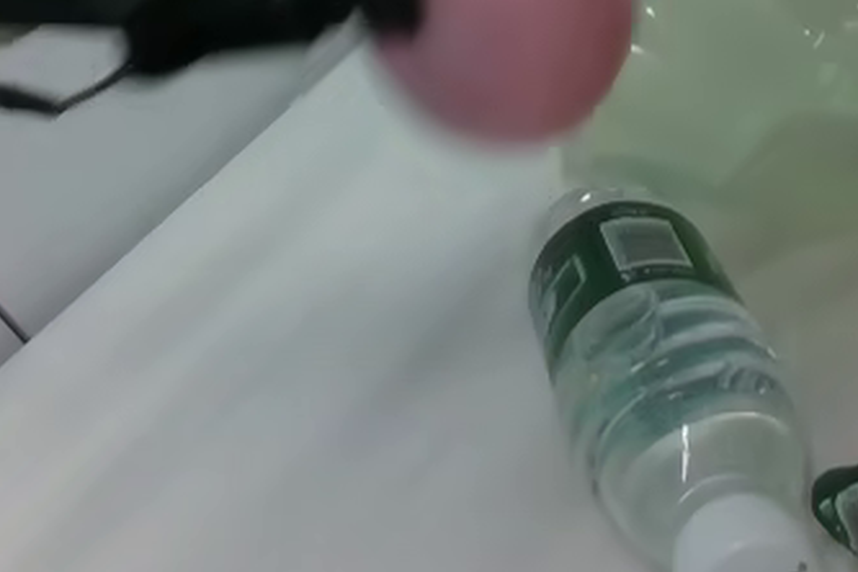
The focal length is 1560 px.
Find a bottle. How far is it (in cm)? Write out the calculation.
Location: (686, 439)
Edge pixels: (581, 460), (783, 391)
Size in pixels = sqrt((783 - 581)^2 + (460 - 391)^2) = 213 px
Real size: about 5.3 cm
Depth = focal length * real size / size in pixels = 1560 * 5.3 / 213 = 38.8 cm
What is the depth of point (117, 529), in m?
0.623
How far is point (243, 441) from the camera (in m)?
0.622
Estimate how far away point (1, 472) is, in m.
0.746
